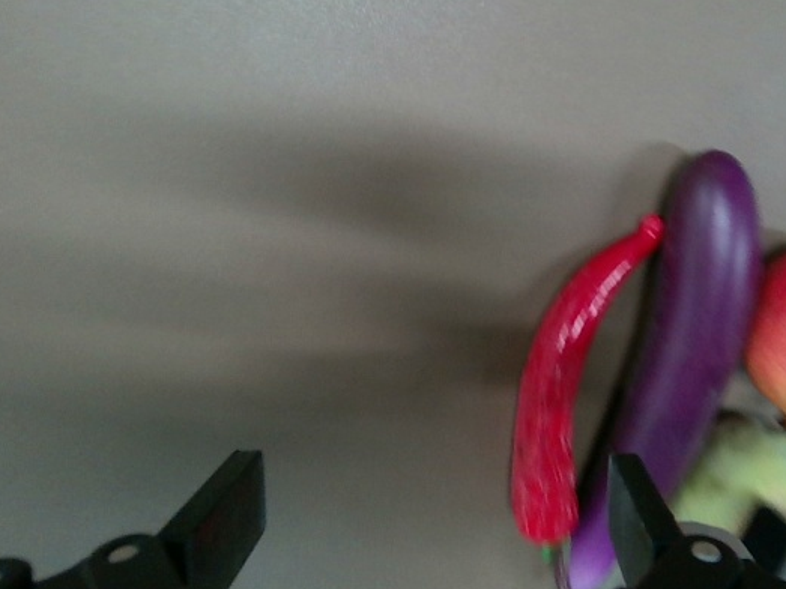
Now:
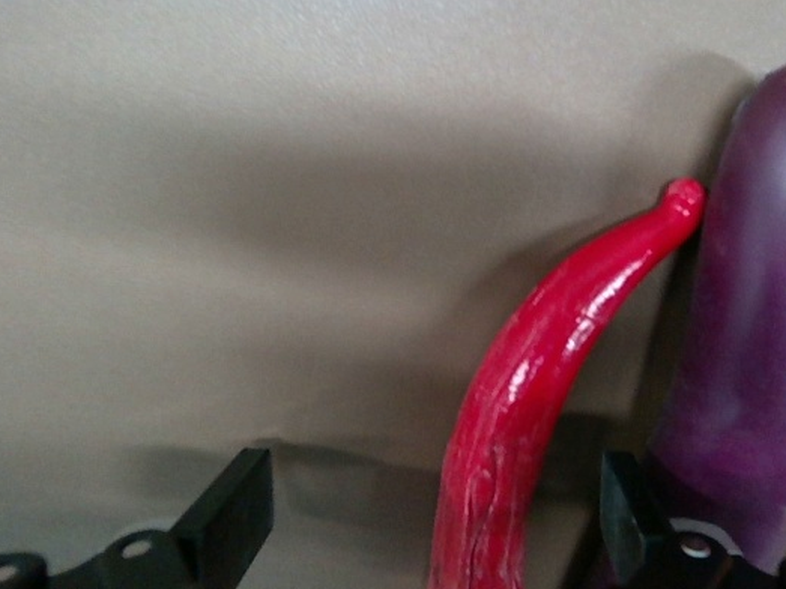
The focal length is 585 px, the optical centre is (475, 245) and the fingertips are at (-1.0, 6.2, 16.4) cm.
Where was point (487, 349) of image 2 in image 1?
[545, 315]
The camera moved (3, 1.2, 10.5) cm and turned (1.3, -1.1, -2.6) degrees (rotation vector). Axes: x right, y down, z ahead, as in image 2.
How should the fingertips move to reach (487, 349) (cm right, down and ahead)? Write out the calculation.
Same point in image 1: (545, 315)
Lens distortion: small
Corrected for the turn = (545, 315) rotated by (-1.3, 1.1, 2.6) degrees = (553, 332)
Parallax in x = 553 - 487 = 66 px
Pixels from centre = 553 - 475 = 78 px
Depth = (focal length · move right - pixels from centre · move ahead) / parallax = (585 · 3 - 78 · 10.5) / 66 = (1755 - 819) / 66 = 936 / 66 = 14.2 cm
Right of the camera = (x - centre x) · depth / focal length = (487 - 475) · 14.2 / 585 = 0.3 cm
Down from the camera = (y - centre y) · depth / focal length = (349 - 245) · 14.2 / 585 = 2.5 cm
Offset = (right, down, depth) - fingertips = (0.3, 2.5, 14.2) - (-1.0, 6.2, 16.4) = (1.3, -3.7, -2.2) cm
Would the fingertips close on that exact spot? no
